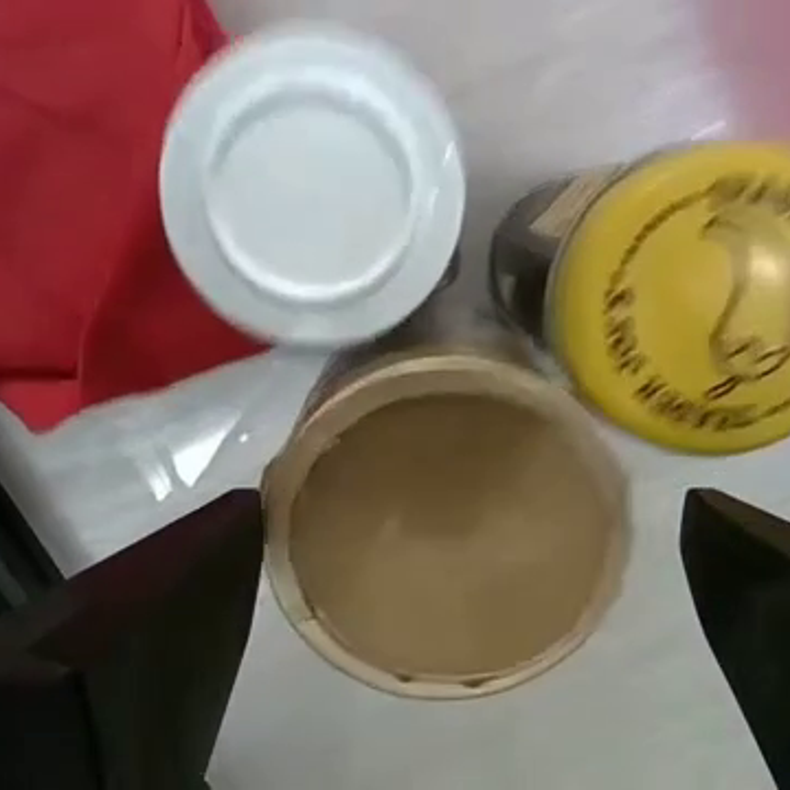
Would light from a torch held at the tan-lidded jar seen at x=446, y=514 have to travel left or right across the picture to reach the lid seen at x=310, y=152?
Left
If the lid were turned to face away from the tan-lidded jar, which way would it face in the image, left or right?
Left
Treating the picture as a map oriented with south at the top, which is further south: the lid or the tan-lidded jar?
The lid
